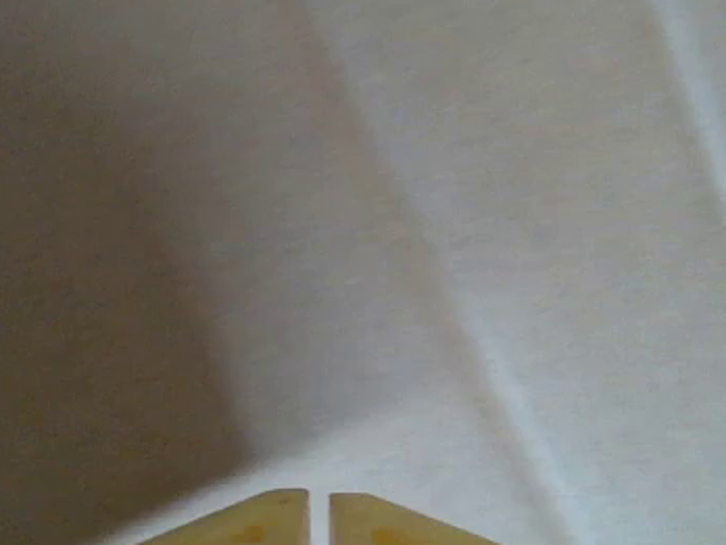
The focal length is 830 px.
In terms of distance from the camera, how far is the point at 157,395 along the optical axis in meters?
0.10

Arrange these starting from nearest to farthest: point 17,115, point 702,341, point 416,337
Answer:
point 17,115
point 416,337
point 702,341

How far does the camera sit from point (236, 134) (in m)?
0.10

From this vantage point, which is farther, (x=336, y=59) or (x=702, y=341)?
(x=702, y=341)

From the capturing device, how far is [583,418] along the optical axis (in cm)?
13.5

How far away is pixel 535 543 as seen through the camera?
0.445 ft

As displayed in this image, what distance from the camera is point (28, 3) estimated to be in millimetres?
84

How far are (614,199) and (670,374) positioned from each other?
34 millimetres

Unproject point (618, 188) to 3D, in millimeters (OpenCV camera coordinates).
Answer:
(39, -13, 128)

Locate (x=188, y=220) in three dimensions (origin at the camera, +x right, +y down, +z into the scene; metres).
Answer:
(-0.021, -0.006, 0.098)

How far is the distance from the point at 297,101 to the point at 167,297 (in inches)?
1.13

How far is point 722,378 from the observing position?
148 mm

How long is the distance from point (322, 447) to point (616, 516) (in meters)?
0.06

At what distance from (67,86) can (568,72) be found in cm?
7.0

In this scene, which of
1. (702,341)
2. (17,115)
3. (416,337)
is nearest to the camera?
(17,115)

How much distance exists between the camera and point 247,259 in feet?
0.34

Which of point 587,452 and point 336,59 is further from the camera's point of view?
point 587,452

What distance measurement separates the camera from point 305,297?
0.11 metres

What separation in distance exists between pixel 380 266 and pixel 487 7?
1.48 inches

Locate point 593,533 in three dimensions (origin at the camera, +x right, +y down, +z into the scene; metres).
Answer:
(0.038, 0.043, 0.141)

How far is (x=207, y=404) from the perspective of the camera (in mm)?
104

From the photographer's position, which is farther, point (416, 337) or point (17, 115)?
point (416, 337)

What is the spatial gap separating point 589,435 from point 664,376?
17 mm
